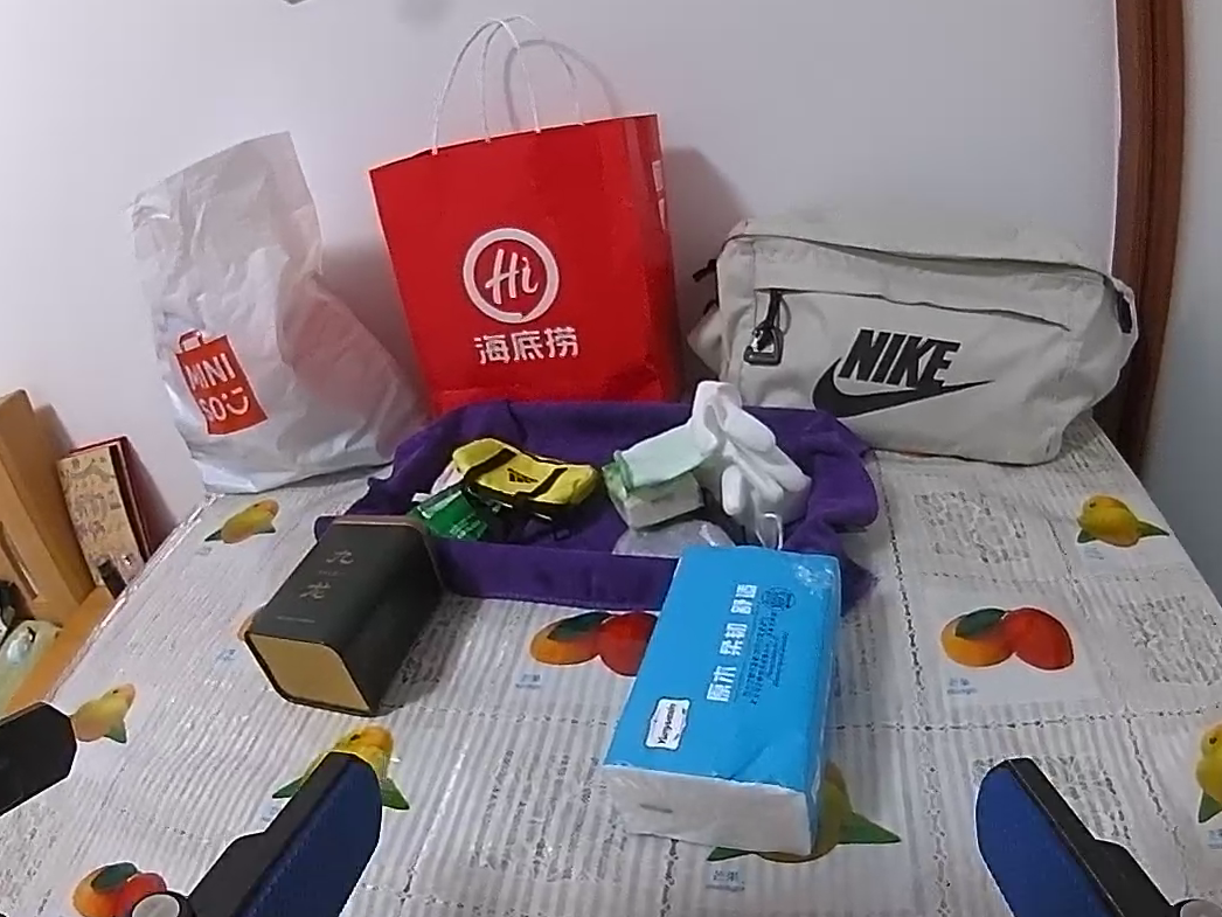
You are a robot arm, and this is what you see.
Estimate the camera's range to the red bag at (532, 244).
0.537 m
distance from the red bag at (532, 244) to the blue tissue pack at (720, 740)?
0.431 m
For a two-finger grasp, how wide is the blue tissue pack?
0.089 m
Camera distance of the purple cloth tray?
0.447 m
